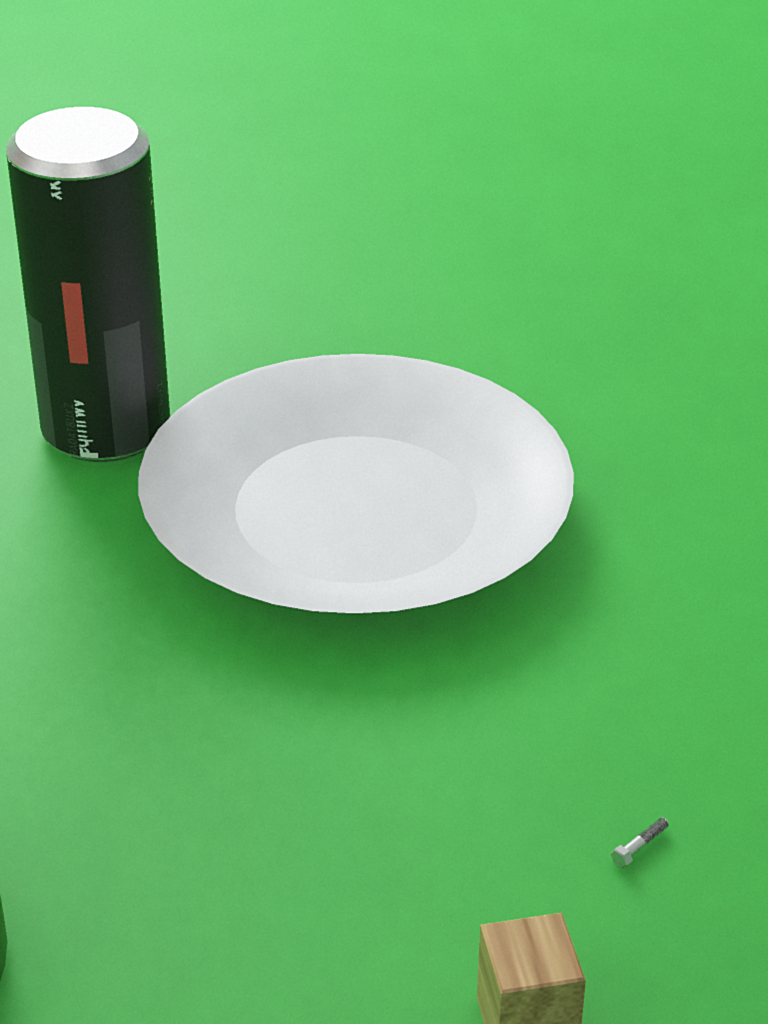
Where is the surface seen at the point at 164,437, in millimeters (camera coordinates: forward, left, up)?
(788, 86, 29)

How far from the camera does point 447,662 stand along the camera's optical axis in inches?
28.07

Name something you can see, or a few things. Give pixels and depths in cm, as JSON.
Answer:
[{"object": "bolt", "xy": [638, 843], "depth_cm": 63.8}, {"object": "block", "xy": [529, 972], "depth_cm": 55.9}]

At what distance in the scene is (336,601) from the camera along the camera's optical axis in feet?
2.34

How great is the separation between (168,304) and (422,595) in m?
0.25

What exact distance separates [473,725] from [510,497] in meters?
0.12

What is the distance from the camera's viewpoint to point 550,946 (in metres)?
0.57

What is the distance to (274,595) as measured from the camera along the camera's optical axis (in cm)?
71.3

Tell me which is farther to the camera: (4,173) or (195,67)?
(195,67)

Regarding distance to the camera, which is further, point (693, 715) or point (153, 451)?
point (153, 451)

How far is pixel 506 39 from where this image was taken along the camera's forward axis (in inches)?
44.52

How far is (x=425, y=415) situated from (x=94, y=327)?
141 millimetres

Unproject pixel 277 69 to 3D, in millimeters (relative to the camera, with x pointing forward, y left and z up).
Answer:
(1099, 58, 242)

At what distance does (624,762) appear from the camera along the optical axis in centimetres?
67.3

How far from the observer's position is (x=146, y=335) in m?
0.78

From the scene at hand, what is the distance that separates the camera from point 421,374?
827 mm

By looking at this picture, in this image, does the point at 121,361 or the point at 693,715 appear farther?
the point at 121,361

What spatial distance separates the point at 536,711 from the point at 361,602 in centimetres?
7.4
